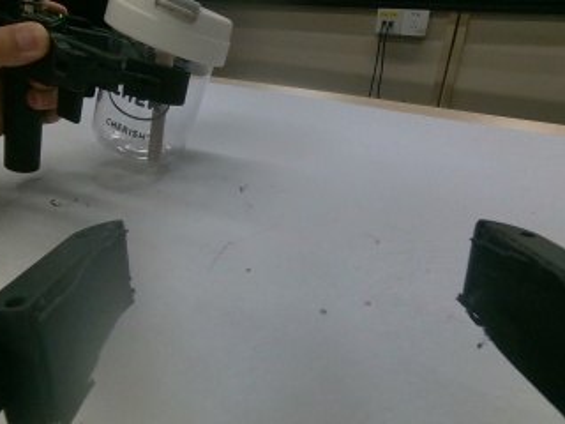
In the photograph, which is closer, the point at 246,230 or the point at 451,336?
the point at 451,336

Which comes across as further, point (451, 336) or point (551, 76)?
point (551, 76)

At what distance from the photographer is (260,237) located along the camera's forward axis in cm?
22.8

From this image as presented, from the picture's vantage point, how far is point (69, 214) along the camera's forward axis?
0.247m

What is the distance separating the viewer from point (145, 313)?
6.97 inches

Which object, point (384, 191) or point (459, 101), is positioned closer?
point (384, 191)

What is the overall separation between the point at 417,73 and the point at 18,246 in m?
1.458

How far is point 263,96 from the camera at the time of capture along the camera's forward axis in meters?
0.460

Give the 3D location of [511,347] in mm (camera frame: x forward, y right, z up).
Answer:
(83, 48, -29)

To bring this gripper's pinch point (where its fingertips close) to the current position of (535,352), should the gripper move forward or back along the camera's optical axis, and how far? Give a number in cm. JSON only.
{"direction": "back", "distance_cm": 3.6}

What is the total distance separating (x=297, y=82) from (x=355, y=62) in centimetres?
24.8

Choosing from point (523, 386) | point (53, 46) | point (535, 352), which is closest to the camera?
point (535, 352)

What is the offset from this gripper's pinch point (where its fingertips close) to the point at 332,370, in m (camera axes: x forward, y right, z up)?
(0.042, 0.017, -0.057)

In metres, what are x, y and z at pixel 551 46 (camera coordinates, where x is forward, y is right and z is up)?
(1.236, 0.840, 0.517)

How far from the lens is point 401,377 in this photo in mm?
153

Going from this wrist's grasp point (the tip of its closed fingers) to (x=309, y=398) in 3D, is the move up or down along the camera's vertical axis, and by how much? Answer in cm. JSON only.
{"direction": "down", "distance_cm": 6.3}

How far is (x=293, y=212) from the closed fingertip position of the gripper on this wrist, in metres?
0.137

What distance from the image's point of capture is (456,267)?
20.6 centimetres

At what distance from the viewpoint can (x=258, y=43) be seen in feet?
5.117

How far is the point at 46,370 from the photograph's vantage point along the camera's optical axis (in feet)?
0.195

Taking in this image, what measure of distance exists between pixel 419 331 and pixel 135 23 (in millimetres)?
236

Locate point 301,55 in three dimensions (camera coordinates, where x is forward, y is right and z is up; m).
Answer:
(1.524, 0.072, 0.620)

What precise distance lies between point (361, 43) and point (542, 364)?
59.71 inches

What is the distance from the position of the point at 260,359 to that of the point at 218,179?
0.526 feet

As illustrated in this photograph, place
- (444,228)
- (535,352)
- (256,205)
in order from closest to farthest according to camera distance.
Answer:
1. (535,352)
2. (444,228)
3. (256,205)

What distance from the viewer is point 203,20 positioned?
0.816 feet

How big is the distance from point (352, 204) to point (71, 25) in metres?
0.232
